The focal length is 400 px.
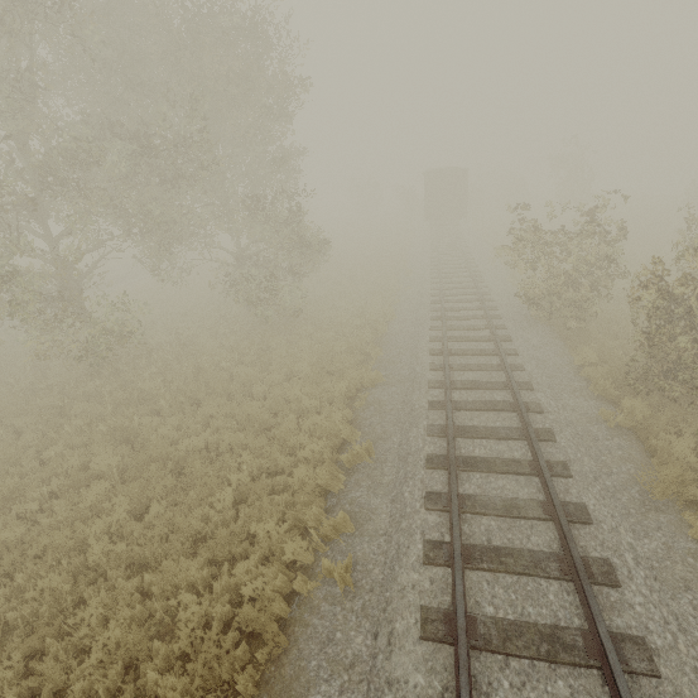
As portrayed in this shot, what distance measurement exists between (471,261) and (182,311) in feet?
52.9

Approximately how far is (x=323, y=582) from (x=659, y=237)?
28.7 metres

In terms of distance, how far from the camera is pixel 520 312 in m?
15.5

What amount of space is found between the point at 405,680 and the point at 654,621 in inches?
121

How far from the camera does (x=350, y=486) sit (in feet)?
25.0

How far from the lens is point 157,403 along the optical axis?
11.5m

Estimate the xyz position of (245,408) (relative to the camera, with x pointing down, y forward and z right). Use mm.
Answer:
(1550, 10370, -2698)

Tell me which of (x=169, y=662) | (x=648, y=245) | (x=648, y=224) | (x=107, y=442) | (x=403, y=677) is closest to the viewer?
(x=403, y=677)

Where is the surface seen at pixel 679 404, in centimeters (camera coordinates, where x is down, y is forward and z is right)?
(137, 1008, 807)

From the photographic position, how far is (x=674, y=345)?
8.84 m

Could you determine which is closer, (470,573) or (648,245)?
(470,573)

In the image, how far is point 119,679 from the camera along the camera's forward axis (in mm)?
5177

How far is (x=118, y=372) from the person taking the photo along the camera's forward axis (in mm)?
13987

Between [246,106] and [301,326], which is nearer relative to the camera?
[246,106]

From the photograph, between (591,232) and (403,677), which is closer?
(403,677)

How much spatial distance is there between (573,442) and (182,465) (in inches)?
322

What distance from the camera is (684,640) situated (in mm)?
4712

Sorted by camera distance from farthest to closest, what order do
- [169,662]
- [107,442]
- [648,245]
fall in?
[648,245] > [107,442] > [169,662]

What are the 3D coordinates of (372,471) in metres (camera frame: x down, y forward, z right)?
(2.41, 7.88, 0.46)

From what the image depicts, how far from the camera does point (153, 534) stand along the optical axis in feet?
22.6

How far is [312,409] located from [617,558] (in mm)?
7147

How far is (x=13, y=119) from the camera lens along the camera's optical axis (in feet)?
34.8
